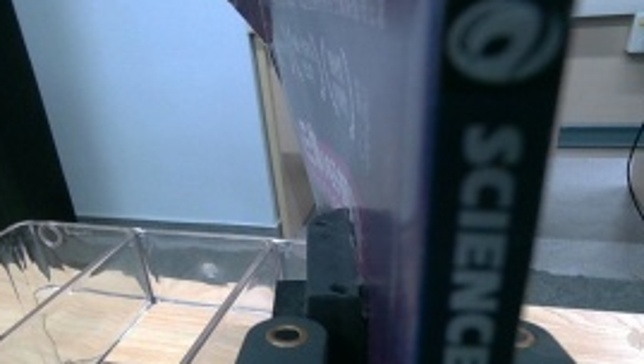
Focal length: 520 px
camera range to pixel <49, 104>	1.71 meters
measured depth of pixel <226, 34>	1.50 meters
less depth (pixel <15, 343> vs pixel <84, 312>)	pixel <15, 343>
